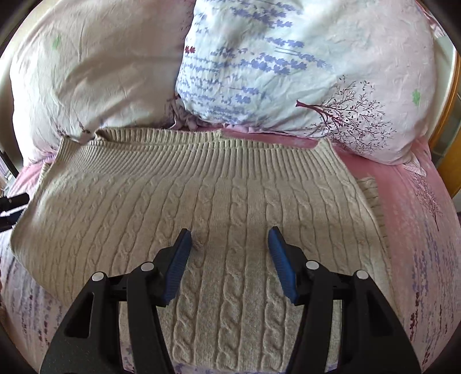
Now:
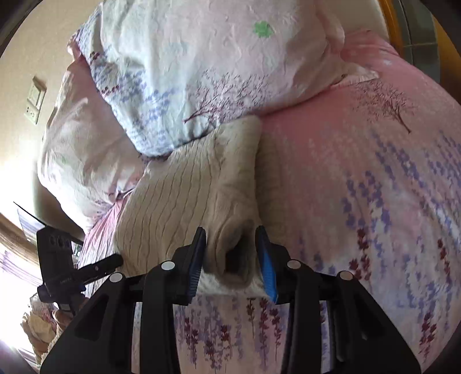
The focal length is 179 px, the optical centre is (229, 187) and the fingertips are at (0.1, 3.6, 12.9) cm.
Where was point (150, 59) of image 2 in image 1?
[326, 12]
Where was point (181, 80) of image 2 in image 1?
[341, 64]
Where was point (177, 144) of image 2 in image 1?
[251, 120]
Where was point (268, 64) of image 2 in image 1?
[403, 124]
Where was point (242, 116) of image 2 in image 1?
[348, 145]
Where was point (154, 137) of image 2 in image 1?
[231, 90]
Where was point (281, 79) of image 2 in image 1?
[398, 141]
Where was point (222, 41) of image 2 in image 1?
[396, 77]
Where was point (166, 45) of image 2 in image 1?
[353, 22]
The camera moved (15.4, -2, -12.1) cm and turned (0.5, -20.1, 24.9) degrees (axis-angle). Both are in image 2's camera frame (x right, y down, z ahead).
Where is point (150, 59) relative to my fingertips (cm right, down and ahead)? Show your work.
Same point in image 1: (326, 12)
Lens distortion: too large to triangulate
Depth ≈ 19.1 cm
Right of the camera ≈ -11.6 cm
Down from the camera ≈ -18.7 cm
From the fingertips = (right, down, depth) - fingertips = (-11.6, -18.7, 19.1) - (0.1, 3.6, 12.9) = (-11.7, -22.3, 6.2) cm
Between the fingers? no
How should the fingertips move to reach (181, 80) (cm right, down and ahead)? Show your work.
Same point in image 1: (341, 64)
Lens distortion: too large to triangulate
Depth ≈ 20.9 cm
Right of the camera ≈ -6.7 cm
Down from the camera ≈ -14.9 cm
From the fingertips = (right, down, depth) - fingertips = (-6.7, -14.9, 20.9) - (0.1, 3.6, 12.9) = (-6.8, -18.5, 8.0) cm
Between the fingers? no
